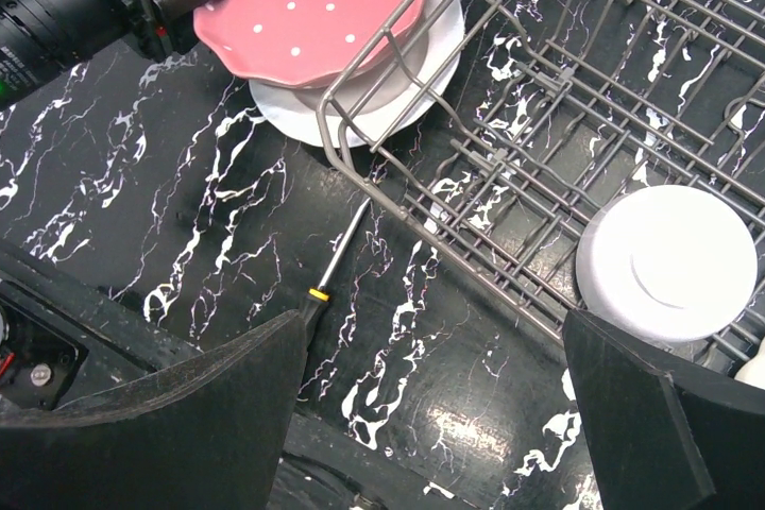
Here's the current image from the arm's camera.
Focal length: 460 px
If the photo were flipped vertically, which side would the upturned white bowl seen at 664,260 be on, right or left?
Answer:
right
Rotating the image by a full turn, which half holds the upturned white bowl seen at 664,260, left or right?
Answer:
right
